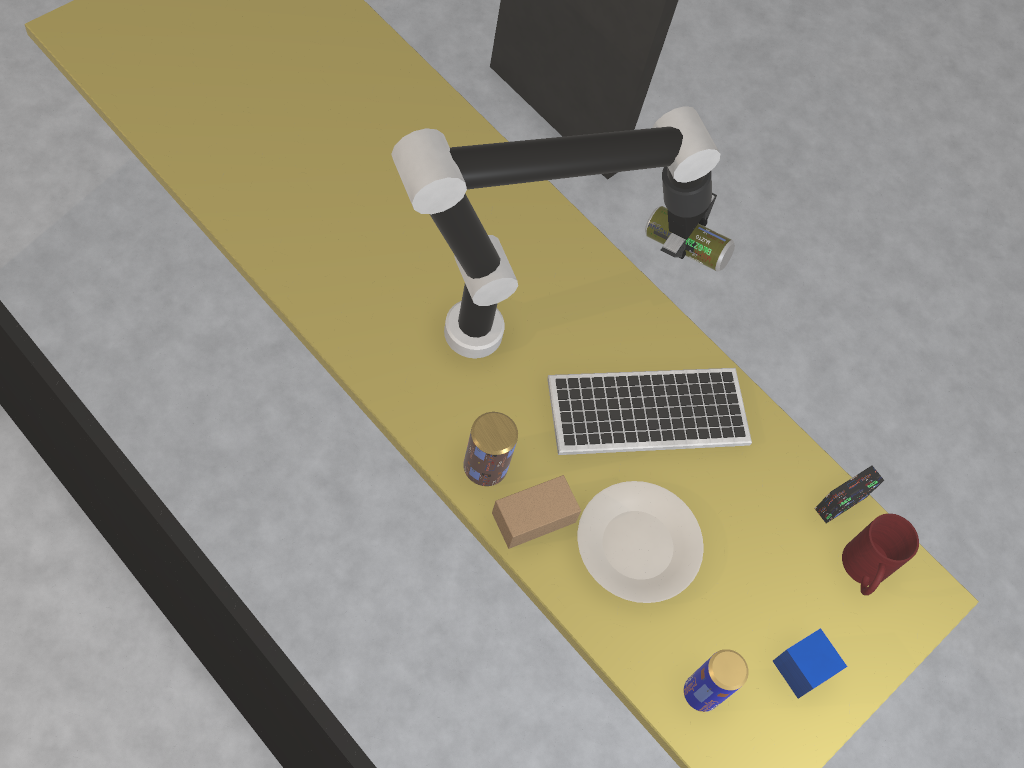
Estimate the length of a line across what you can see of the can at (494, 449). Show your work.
Real size ≈ 6.4 cm
Edge pixels: (468, 442), (512, 455)
Apparent size = √((512 − 468)² + (455 − 442)²) = 46 px
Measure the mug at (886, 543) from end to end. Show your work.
Real size ≈ 11.7 cm
Edge pixels: (850, 576), (910, 523)
Apparent size = √((910 − 850)² + (576 − 523)²) = 80 px
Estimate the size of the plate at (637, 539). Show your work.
Real size ≈ 18.4 cm
Edge pixels: (594, 496), (685, 587)
Apparent size = √((685 − 594)² + (587 − 496)²) = 129 px
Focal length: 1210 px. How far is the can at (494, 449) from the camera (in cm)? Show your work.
Depth = focal length × real size / apparent size = 1210 × 6.4 / 46 = 168.3 cm
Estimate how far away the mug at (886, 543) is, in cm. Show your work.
Depth = focal length × real size / apparent size = 1210 × 11.7 / 80 = 177.0 cm
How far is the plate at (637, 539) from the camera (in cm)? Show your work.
Depth = focal length × real size / apparent size = 1210 × 18.4 / 129 = 172.6 cm
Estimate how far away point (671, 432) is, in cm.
182.8
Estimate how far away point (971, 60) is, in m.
3.22
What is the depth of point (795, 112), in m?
3.05
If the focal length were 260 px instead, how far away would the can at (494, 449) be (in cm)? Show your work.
Depth = focal length × real size / apparent size = 260 × 6.4 / 46 = 36.2 cm
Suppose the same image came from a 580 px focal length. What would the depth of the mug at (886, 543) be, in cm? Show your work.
Depth = focal length × real size / apparent size = 580 × 11.7 / 80 = 84.8 cm
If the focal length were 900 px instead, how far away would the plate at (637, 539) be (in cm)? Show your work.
Depth = focal length × real size / apparent size = 900 × 18.4 / 129 = 128.4 cm
